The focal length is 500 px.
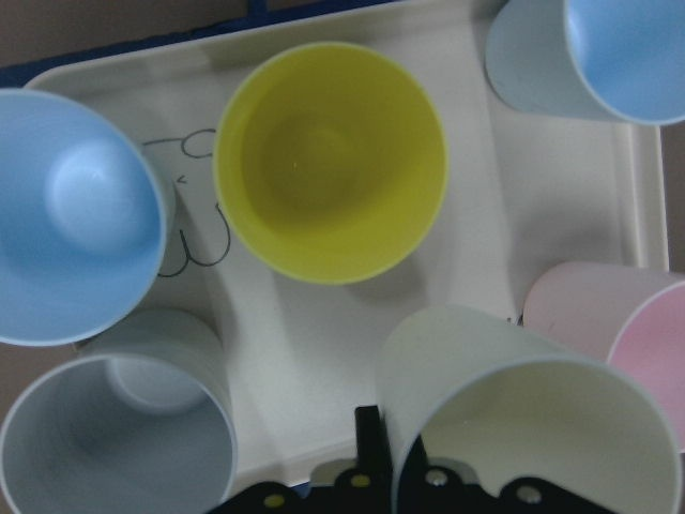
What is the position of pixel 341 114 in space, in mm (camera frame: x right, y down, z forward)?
(-2, -63, 216)

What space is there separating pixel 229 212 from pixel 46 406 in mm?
105

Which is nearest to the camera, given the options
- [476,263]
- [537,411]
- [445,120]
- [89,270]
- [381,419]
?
[381,419]

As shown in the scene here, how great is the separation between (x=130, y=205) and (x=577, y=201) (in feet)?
0.744

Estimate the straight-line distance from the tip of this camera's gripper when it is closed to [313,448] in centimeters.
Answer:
12.4

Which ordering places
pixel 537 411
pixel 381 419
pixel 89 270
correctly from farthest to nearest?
1. pixel 89 270
2. pixel 537 411
3. pixel 381 419

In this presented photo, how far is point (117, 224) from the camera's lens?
0.229 metres

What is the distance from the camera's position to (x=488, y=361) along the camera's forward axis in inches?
5.49

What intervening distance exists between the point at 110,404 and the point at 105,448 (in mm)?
26

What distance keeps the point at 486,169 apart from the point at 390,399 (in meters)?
0.147

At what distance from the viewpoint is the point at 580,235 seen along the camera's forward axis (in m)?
0.271

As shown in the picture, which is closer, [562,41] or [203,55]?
[562,41]

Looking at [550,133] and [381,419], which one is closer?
[381,419]

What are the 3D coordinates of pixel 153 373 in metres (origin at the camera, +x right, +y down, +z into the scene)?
(-0.095, 0.056, 0.245)

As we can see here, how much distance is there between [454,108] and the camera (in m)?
0.244

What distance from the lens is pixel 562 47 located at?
0.166m

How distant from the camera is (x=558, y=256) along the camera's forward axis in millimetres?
272

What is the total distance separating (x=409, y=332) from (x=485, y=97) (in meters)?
0.130

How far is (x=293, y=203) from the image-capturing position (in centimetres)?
23.6

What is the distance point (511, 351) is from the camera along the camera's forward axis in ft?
0.472

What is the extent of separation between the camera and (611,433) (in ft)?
0.536

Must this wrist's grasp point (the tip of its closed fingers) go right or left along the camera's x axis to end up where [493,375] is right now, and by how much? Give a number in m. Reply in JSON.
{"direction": "right", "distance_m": 0.046}

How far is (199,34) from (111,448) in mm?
185

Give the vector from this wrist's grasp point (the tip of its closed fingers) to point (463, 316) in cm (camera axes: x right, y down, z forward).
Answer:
(3.3, -3.6, 2.9)

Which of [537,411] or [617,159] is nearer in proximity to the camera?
[537,411]

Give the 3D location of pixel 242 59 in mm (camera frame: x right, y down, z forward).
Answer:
(-47, -90, 224)

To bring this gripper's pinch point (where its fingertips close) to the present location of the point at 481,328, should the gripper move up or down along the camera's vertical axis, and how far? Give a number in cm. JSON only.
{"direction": "up", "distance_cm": 3.4}
